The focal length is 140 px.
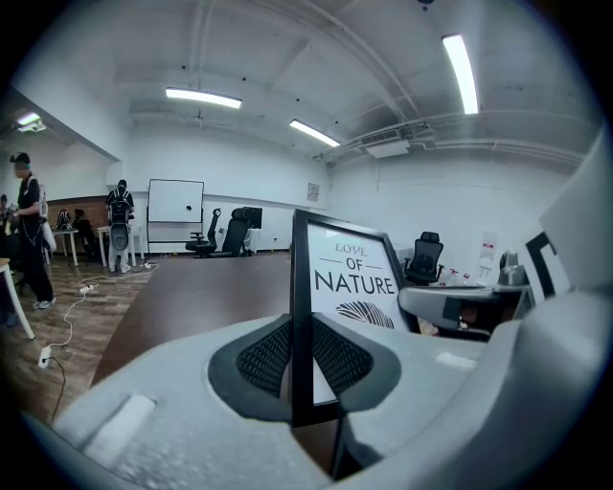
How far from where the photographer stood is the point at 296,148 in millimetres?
3740

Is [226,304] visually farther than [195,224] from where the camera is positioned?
No

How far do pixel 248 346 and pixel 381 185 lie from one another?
4.09m

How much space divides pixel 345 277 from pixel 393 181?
153.45 inches

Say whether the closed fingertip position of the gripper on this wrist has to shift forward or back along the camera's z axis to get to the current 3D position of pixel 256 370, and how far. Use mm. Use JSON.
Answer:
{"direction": "back", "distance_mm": 49}

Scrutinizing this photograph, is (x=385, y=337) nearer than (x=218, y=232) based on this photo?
Yes

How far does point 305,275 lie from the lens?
12.9cm

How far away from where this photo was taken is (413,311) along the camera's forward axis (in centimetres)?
12.8

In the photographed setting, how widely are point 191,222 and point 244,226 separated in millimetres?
2041

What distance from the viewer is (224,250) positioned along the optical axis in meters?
1.76

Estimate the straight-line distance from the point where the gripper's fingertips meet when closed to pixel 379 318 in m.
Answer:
0.08

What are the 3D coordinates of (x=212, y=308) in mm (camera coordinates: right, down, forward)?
(-299, 220, 404)

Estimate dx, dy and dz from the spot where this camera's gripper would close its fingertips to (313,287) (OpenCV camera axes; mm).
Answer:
(2, -11, 20)

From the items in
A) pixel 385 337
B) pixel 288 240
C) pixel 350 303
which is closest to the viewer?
pixel 385 337

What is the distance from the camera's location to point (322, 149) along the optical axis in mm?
3851

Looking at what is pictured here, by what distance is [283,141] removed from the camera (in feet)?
10.95

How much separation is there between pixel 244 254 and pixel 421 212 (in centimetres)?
363.5

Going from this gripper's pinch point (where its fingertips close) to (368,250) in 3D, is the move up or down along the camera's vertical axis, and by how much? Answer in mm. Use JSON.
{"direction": "up", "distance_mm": 43}

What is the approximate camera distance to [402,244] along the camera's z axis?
280.2 cm

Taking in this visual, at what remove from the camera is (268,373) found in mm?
70

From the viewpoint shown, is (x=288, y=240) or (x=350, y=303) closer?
(x=350, y=303)

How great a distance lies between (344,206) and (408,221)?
1.98 m

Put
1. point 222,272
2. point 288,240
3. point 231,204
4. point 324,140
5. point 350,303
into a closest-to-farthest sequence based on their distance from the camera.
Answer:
point 350,303 < point 222,272 < point 324,140 < point 231,204 < point 288,240

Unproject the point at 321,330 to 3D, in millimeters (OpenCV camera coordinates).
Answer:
(13, 63, 92)

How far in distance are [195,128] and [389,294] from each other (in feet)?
13.98

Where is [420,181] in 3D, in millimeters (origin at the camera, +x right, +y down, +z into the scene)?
(2538, -1317, 2497)

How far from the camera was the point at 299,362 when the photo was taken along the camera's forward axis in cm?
9.3
